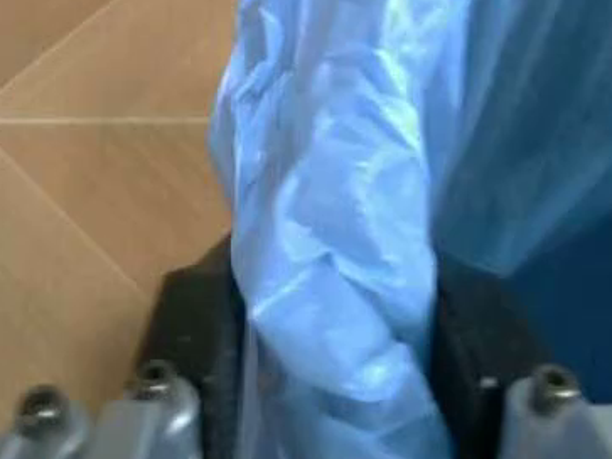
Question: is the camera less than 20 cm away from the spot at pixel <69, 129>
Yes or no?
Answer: No.

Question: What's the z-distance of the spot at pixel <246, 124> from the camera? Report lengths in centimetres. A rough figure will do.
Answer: 13 cm.

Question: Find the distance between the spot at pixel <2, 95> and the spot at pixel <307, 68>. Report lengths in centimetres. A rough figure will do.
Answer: 35 cm.

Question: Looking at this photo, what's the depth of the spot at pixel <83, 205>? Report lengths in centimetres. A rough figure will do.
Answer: 37 cm.

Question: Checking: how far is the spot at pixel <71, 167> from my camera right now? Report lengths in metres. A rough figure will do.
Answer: 0.38 m.

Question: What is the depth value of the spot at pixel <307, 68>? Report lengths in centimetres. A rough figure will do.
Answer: 12 cm.

